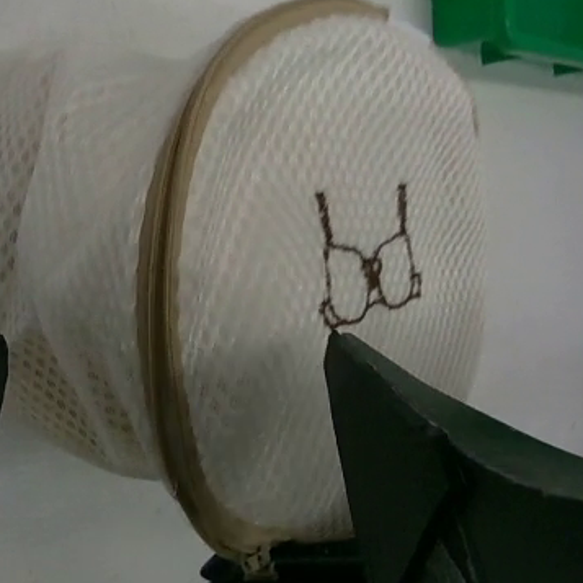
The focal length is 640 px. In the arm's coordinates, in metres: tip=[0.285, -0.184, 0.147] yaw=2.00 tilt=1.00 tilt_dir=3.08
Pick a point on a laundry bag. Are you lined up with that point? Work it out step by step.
Laundry bag: pixel (164, 226)
Going straight down, the gripper lands at: (174, 340)
Offset right in the picture ≈ -0.007 m
Offset up in the picture ≈ 0.026 m
Picture right, in the arm's axes = (cos(yaw), sin(yaw)) = (cos(2.00), sin(2.00)) = (-0.416, 0.909)
Picture up, in the arm's axes = (-sin(yaw), cos(yaw)) = (-0.909, -0.416)
Move = offset right × picture right + offset up × picture up = -0.007 × (-0.416, 0.909) + 0.026 × (-0.909, -0.416) = (-0.021, -0.017) m
Target = tip + move = (0.285, -0.184) + (-0.021, -0.017) = (0.264, -0.201) m
Distance to move = √((-0.021)² + (-0.017)²) = 0.027 m
Lined up (within 0.02 m)? 0.027 ≥ 0.02, so no
